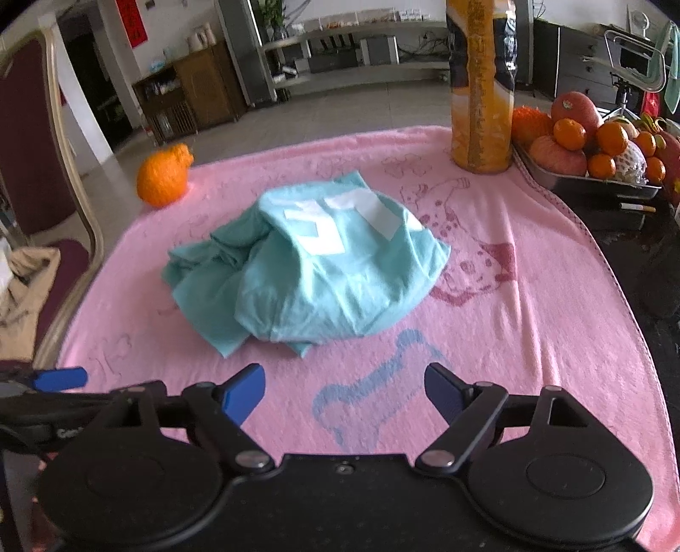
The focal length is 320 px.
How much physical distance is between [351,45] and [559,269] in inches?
84.83

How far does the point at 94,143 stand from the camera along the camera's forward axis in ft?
7.432

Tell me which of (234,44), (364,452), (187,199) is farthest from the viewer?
(234,44)

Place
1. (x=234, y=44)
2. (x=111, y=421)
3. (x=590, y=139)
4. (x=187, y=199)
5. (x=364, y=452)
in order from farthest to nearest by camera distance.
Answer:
(x=234, y=44) → (x=187, y=199) → (x=590, y=139) → (x=364, y=452) → (x=111, y=421)

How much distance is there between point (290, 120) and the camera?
1.671m

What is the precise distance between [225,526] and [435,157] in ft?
1.534

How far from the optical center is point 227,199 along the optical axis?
1.443ft

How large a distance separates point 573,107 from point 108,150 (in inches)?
151.68

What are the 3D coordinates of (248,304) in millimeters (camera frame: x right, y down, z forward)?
(-69, 7, 217)

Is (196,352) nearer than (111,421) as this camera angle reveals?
No

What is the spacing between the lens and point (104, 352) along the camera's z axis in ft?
0.967

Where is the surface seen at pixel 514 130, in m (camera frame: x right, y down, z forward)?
(0.226, -0.222, 0.344)

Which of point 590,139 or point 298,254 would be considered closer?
point 298,254

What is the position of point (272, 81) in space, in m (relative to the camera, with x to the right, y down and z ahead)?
(-0.505, -1.456, 1.765)

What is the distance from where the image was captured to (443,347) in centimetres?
23.9

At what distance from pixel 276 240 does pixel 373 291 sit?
0.273 feet

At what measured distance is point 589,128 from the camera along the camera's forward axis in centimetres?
26.7

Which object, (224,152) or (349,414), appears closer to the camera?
(349,414)

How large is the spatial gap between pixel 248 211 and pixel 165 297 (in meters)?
0.150

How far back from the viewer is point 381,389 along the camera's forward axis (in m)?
0.227

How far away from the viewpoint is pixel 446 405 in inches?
4.24

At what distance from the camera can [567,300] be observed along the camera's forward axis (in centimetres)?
23.9

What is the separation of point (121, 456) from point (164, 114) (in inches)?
102.10
